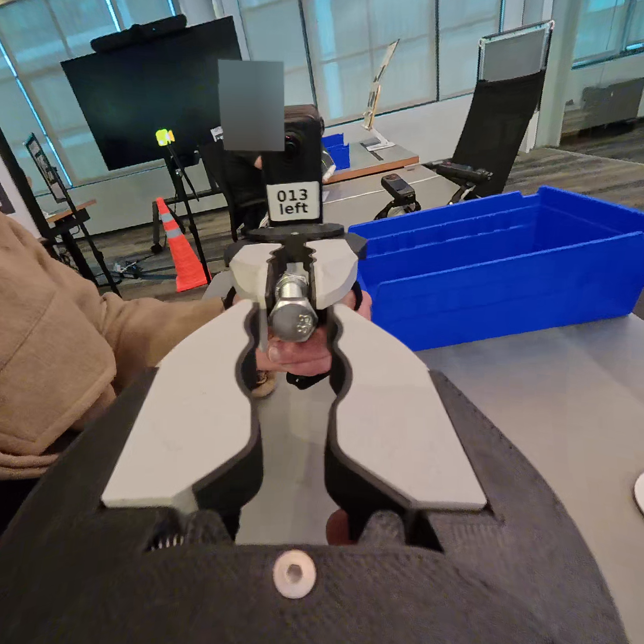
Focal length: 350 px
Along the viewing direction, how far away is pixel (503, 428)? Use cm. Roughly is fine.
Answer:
31 centimetres
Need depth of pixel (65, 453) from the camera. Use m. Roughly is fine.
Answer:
0.07 metres
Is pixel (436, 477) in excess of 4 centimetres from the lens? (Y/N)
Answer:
Y
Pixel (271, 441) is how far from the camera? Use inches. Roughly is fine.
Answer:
13 inches
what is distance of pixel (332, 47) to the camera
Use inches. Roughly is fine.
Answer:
169 inches
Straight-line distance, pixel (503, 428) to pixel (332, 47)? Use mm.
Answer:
5223 millimetres
